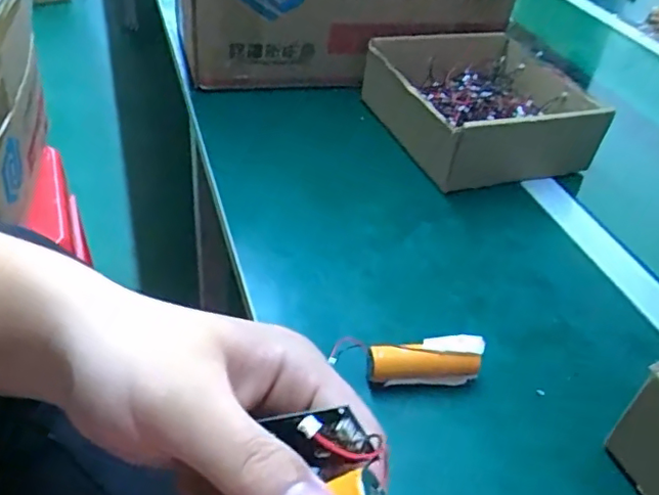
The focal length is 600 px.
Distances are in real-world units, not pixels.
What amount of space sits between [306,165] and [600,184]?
3.384ft

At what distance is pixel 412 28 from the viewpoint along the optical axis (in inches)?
27.20

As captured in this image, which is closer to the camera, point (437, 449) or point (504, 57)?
point (437, 449)

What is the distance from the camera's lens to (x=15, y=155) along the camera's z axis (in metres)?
0.66

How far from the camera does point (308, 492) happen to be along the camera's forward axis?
174 millimetres

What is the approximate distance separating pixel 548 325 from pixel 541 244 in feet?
0.29

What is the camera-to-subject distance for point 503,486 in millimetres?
348

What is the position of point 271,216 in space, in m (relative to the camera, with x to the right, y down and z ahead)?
(-0.069, -0.037, 0.712)

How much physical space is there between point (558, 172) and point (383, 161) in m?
0.18

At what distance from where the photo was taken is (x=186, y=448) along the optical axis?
184 mm

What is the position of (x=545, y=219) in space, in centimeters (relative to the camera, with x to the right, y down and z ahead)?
(20.0, -2.6, 55.1)

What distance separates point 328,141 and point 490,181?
0.20m

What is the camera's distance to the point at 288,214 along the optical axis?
2.311 ft

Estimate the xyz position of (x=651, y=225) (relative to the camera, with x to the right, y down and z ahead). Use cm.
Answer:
(78.3, -5.4, 145.0)

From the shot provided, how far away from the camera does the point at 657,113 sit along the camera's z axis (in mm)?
1215

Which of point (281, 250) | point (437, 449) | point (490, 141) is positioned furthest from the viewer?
point (281, 250)

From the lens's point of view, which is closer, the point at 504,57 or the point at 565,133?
the point at 565,133

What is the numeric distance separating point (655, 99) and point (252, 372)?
1.23 metres

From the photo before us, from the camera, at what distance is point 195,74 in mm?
682

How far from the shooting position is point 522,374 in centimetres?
40.7

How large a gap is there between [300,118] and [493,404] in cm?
43.9

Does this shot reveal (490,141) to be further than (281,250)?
No

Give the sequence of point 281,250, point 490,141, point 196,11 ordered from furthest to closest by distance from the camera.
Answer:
point 281,250, point 196,11, point 490,141
